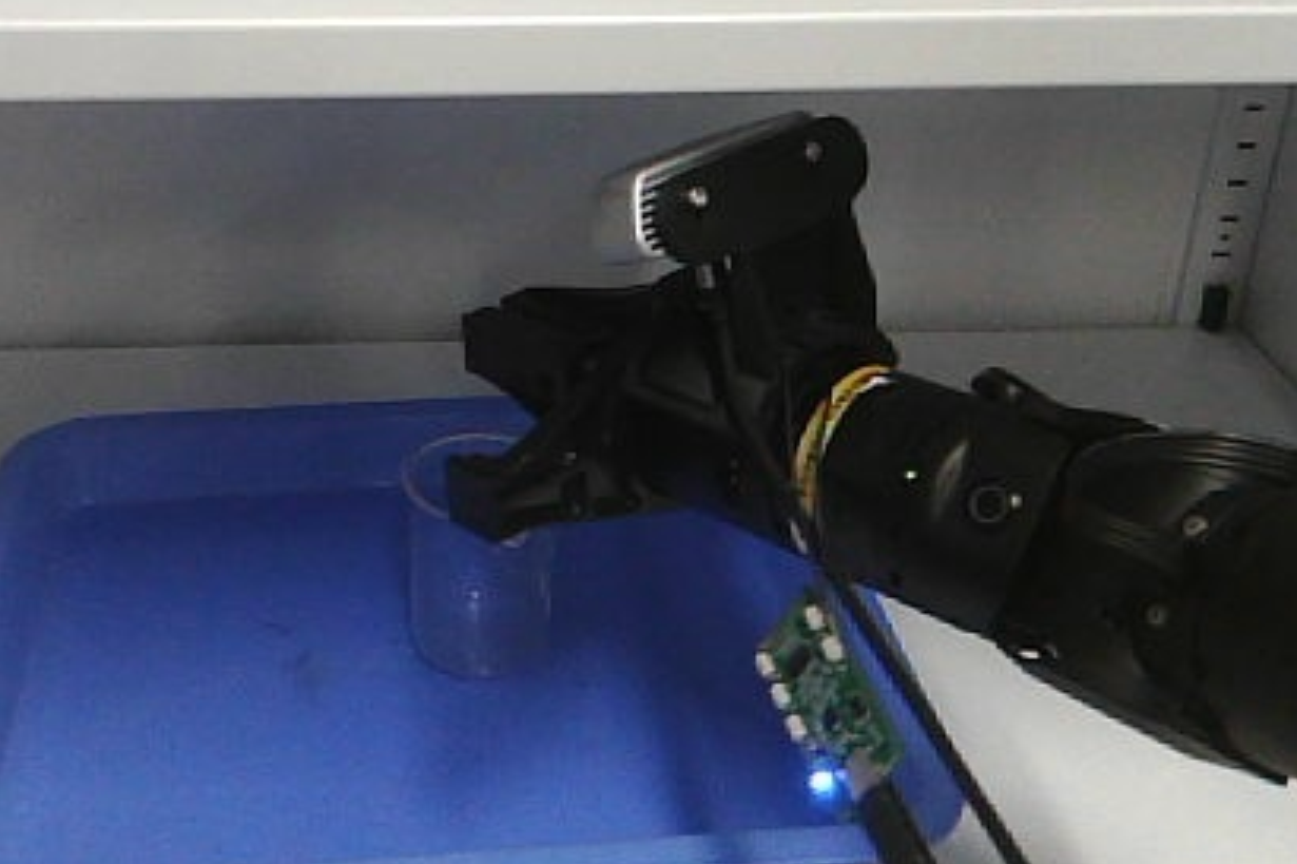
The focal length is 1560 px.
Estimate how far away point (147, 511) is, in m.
0.66
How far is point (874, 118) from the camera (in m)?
0.77
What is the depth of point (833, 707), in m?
0.36
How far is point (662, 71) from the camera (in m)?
0.37
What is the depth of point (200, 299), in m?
0.79
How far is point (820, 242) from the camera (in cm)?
42.1
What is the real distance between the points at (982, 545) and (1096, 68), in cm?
11.8
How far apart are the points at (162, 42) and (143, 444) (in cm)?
33.1
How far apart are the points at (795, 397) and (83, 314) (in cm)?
47.9
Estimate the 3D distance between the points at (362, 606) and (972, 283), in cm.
38.5
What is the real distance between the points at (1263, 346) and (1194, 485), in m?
0.50
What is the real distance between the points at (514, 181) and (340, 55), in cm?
41.8
